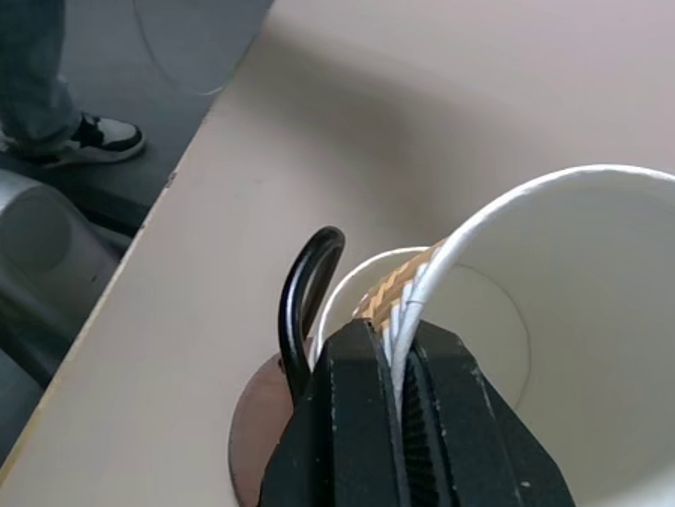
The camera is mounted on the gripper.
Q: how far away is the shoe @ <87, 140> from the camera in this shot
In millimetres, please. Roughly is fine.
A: That's 1281 millimetres.
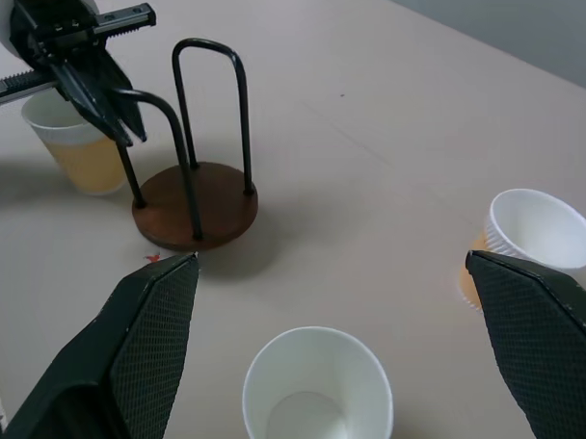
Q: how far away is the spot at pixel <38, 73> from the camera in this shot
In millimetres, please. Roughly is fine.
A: That's 261 millimetres.
